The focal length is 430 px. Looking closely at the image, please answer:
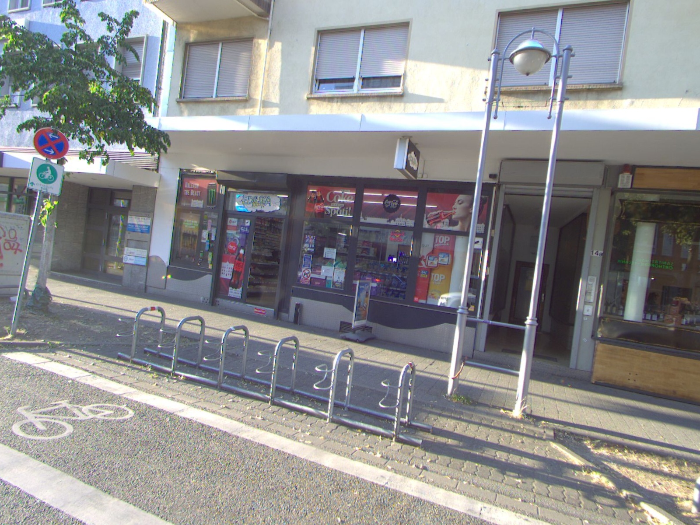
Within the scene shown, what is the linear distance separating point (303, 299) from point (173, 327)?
293 cm

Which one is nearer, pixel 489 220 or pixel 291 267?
pixel 489 220

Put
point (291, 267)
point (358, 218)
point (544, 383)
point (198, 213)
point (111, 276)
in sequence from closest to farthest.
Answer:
point (544, 383) < point (358, 218) < point (291, 267) < point (198, 213) < point (111, 276)

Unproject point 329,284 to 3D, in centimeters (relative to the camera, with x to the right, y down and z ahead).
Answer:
(-46, 48, 957)

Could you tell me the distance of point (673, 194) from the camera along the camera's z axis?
697 cm

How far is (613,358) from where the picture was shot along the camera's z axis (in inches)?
284

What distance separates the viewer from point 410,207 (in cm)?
885

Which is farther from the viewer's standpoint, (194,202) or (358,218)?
(194,202)

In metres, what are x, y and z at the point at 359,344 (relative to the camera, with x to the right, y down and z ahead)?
(0.19, 1.52, 8.35)

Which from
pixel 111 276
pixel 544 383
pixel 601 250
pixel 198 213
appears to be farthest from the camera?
pixel 111 276

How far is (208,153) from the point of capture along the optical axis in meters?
10.9

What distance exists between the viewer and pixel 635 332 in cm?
711

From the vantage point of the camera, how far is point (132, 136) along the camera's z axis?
21.8 feet

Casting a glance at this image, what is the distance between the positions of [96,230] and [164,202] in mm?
3925

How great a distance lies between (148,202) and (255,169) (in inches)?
136

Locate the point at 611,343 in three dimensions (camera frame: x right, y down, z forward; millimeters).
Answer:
(4418, 1313, 7224)

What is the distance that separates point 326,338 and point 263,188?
3.80m

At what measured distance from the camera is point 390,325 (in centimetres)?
888

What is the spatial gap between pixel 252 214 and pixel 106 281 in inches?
219

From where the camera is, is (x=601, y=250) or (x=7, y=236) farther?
(x=7, y=236)

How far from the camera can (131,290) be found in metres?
11.8

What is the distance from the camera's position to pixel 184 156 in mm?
11374

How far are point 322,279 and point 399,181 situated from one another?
8.75 ft
